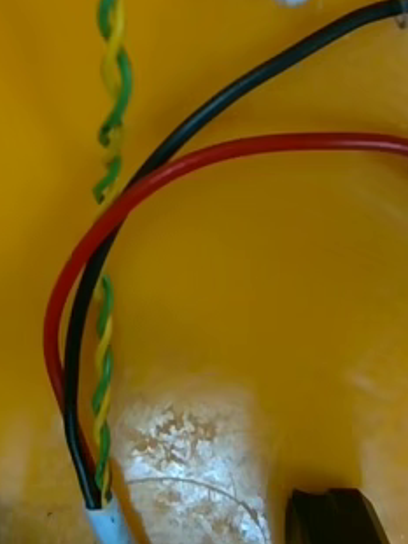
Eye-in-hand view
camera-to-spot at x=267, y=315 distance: 91 millimeters
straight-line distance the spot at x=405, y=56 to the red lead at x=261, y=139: 18 millimeters
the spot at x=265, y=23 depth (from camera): 73 millimeters
